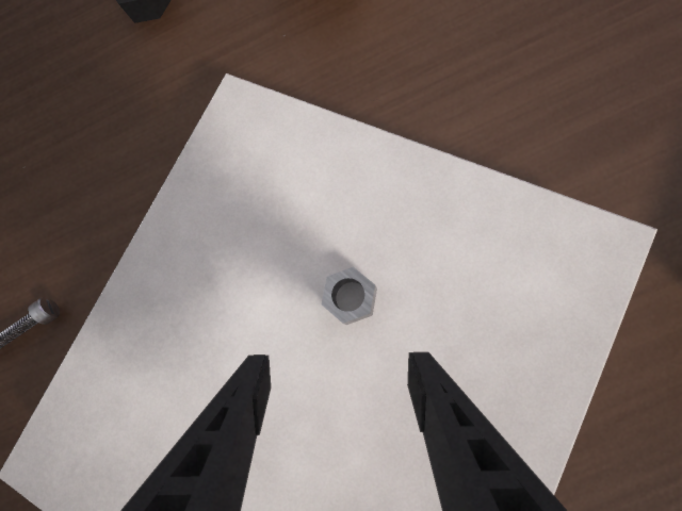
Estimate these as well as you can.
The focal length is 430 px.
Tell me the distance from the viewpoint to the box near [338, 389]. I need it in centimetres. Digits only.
13.9
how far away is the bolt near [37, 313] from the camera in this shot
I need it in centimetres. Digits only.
18.9
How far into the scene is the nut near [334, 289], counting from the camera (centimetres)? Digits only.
14.0
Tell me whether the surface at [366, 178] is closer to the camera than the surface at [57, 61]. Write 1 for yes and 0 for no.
1
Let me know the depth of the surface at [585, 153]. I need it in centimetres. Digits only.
17.6
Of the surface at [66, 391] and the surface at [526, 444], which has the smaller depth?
surface at [526, 444]
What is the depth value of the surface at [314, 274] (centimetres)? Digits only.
14.9
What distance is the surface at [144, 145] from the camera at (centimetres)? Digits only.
21.3
